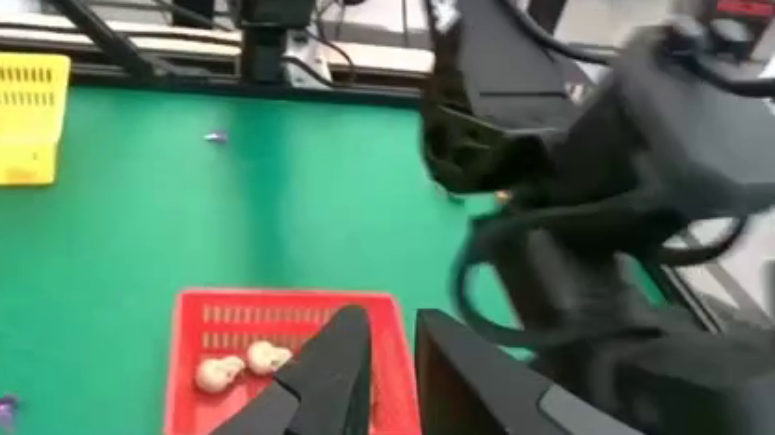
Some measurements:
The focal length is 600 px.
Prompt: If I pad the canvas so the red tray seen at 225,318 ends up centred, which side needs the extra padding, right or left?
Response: left

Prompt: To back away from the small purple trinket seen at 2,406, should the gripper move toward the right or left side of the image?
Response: right

